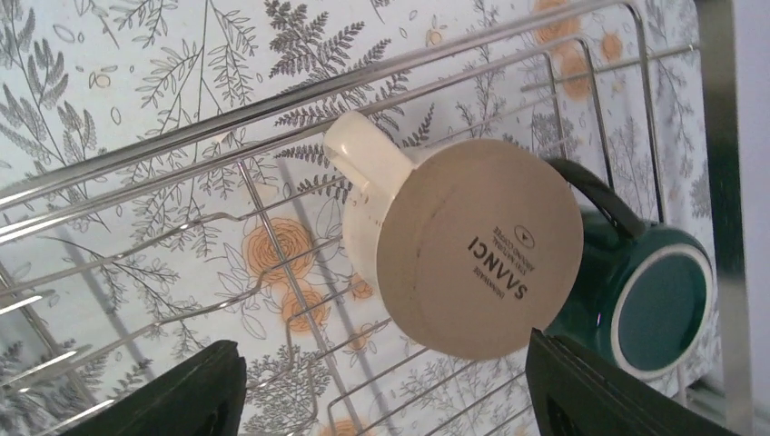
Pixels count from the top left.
**Question:** From the camera's view, is it untrue that the cream mug at [463, 224] is not to the right of the dark green mug at [635, 312]?
**Answer:** no

**Question:** If you guide a person facing the camera toward the dark green mug at [635, 312] by clock directions, with 12 straight ahead, is it closer to 9 o'clock or 3 o'clock?
**Answer:** 9 o'clock

**Question:** If the photo is rotated 90 degrees clockwise, which ends up farther right: the cream mug at [463, 224] or the dark green mug at [635, 312]?
**Answer:** the cream mug

**Question:** Scanning the photo from top to bottom, which of the dark green mug at [635, 312] or the cream mug at [463, 224] would you reach last?
**Answer:** the dark green mug

